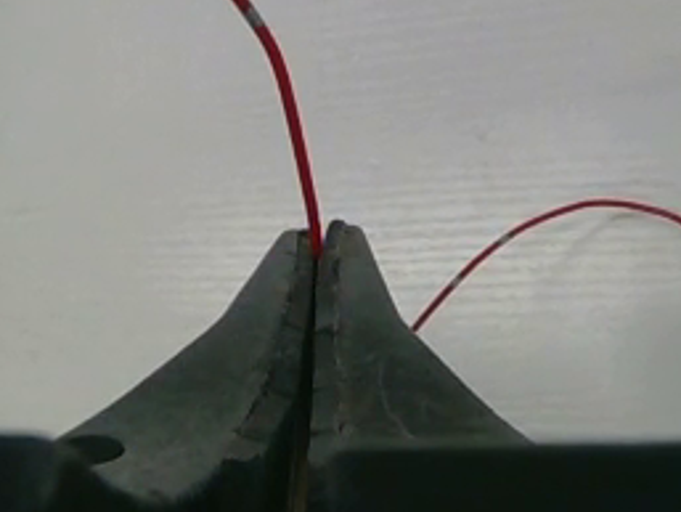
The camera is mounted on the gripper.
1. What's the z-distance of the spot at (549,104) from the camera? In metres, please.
0.251
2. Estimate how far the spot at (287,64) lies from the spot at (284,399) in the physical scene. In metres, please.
0.204
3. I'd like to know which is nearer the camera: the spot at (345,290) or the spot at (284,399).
spot at (284,399)
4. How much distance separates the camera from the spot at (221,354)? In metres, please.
0.099
